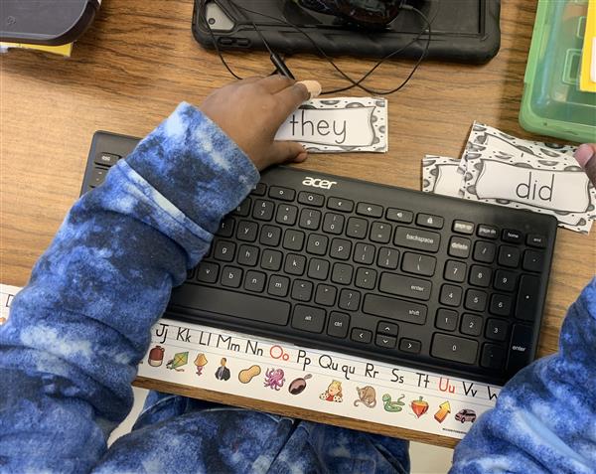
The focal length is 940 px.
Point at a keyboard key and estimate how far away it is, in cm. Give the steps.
Position in the image: (231, 304)
Endpoints: (172, 293), (289, 314)
Span in pixels = sqrt((289 - 172)^2 + (314 - 293)^2) = 119 px
True span: about 9.4 cm
Depth = focal length * true span / span in pixels = 940 * 9.4 / 119 = 74.3 cm
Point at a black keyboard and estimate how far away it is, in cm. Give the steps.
Position in the image: (372, 271)
Endpoints: (85, 188), (542, 303)
Span in pixels = sqrt((542 - 85)^2 + (303 - 188)^2) = 471 px
True span: about 36.7 cm
Depth = focal length * true span / span in pixels = 940 * 36.7 / 471 = 73.2 cm
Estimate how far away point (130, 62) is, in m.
0.79
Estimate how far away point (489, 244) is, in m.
0.73
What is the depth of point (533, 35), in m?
0.77
